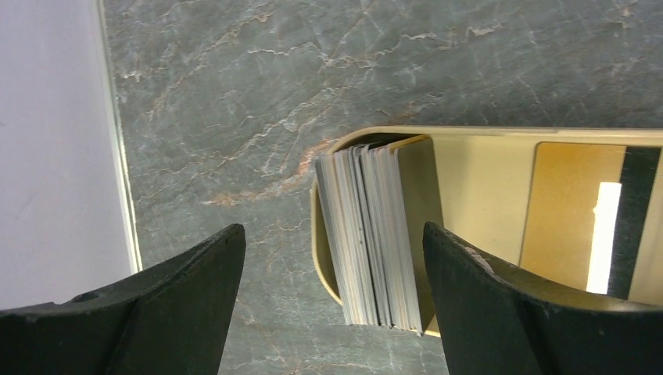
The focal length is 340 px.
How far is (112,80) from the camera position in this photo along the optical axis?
0.281 m

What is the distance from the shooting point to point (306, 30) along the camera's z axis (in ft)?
0.675

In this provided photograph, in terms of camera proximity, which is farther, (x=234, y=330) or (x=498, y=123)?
(x=234, y=330)

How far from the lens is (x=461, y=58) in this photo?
0.176 metres

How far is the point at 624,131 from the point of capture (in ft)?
0.491

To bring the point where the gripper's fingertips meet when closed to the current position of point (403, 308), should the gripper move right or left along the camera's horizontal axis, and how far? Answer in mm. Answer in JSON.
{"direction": "right", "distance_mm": 32}

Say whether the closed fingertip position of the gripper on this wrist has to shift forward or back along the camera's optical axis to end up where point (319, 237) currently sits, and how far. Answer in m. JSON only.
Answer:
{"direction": "forward", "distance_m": 0.028}

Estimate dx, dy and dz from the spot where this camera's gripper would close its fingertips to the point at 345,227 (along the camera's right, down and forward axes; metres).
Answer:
(0.006, 0.000, 0.007)

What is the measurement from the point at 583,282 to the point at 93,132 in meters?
0.383

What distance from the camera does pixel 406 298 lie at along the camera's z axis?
0.153 m

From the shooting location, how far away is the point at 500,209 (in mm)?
178

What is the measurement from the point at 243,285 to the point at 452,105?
0.204 m

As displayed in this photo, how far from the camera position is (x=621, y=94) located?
0.501 feet

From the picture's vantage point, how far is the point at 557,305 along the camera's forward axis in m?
0.061

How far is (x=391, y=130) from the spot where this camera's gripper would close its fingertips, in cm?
5.3

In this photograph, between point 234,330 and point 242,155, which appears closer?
point 242,155

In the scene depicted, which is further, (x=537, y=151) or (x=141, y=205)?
(x=141, y=205)

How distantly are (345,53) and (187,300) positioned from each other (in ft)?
0.530

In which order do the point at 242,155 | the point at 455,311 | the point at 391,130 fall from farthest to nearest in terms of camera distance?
1. the point at 242,155
2. the point at 391,130
3. the point at 455,311

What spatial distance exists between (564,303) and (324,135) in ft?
0.556

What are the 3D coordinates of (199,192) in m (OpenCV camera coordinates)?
(-0.109, 0.003, 0.268)

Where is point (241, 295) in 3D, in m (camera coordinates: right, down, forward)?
(-0.077, 0.087, 0.273)

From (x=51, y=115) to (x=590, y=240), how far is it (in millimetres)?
407

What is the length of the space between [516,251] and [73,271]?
376mm

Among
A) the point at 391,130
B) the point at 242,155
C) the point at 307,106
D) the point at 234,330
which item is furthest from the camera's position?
the point at 234,330

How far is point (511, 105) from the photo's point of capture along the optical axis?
17.1cm

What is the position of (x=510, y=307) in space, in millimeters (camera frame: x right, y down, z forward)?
(38, 26, 74)
